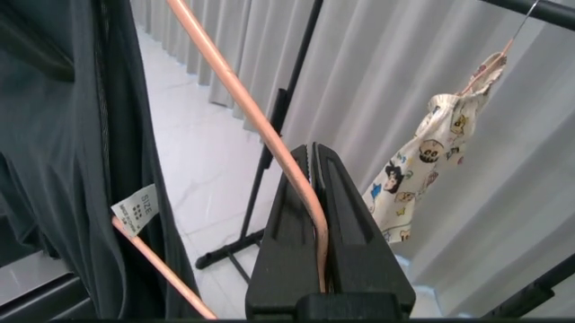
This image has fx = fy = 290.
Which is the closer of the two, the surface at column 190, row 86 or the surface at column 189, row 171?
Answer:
the surface at column 189, row 171
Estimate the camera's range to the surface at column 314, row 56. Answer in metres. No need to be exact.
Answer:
approx. 1.5 m
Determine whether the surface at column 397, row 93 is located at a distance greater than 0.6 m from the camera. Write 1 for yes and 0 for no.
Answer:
1
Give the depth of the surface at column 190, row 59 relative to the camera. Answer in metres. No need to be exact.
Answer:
approx. 2.3 m
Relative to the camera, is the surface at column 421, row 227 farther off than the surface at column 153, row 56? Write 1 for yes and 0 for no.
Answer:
0
